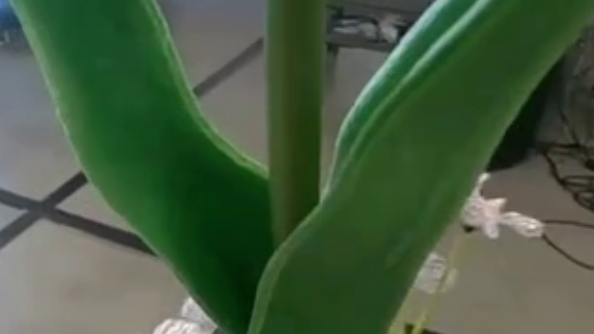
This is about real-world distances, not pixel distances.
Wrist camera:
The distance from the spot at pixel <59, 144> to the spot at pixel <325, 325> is 263 centimeters.
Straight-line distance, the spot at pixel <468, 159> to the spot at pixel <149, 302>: 178 centimeters.
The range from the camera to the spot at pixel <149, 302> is 175 centimeters.
